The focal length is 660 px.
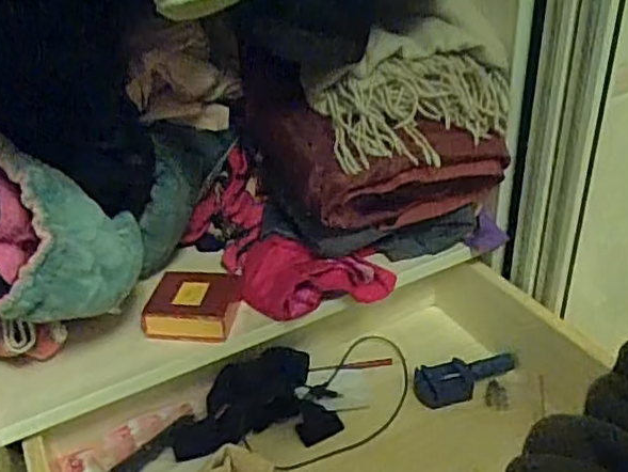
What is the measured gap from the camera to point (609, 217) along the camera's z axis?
4.012ft

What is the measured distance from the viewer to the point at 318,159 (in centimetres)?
56.9

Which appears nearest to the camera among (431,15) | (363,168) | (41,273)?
(41,273)

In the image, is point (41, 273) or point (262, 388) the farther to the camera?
point (262, 388)

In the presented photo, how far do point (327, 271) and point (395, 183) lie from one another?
0.351 ft

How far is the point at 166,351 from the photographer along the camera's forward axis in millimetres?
626

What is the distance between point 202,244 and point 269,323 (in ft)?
0.519

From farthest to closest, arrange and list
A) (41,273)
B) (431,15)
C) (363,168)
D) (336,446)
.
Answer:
(431,15)
(336,446)
(363,168)
(41,273)

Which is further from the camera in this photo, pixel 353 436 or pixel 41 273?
pixel 353 436

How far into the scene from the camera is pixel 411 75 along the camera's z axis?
0.671 meters

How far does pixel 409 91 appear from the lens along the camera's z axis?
25.92 inches

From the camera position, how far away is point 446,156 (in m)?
0.627

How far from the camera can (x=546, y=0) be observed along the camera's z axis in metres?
0.615

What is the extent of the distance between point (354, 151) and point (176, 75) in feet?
0.674

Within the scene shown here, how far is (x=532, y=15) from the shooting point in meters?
0.642

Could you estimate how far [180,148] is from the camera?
2.322 feet

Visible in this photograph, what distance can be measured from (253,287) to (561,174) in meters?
0.321

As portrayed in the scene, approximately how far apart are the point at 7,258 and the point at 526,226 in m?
0.498

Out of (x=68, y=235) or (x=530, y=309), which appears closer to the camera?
(x=68, y=235)

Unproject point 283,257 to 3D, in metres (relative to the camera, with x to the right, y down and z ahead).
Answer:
(-0.032, 0.022, 0.674)

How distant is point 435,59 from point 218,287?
318 millimetres

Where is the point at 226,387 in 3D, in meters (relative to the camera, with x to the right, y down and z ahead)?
(-0.091, 0.157, 0.690)

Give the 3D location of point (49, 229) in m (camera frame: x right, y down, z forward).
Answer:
(-0.184, -0.005, 0.461)
